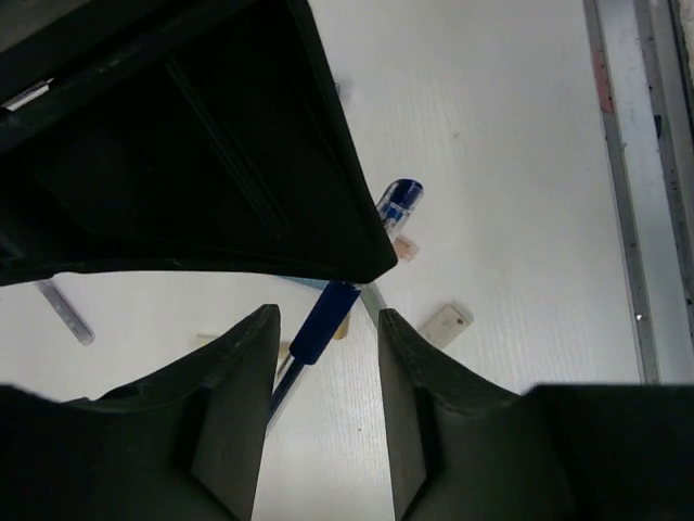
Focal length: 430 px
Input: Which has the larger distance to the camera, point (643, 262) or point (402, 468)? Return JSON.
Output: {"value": "point (643, 262)"}
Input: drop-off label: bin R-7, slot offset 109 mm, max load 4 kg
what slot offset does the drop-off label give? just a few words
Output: 109 mm
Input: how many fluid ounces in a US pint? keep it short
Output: 16 fluid ounces
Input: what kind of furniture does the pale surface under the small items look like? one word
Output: Table
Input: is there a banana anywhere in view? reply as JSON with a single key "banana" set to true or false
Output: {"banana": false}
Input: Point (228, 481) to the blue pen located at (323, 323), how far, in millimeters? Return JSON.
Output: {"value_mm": 58}
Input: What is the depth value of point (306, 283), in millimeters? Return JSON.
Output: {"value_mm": 346}
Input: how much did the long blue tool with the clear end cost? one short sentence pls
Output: I can't tell its price from the photo.
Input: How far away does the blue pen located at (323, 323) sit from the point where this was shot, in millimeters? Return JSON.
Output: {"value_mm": 133}
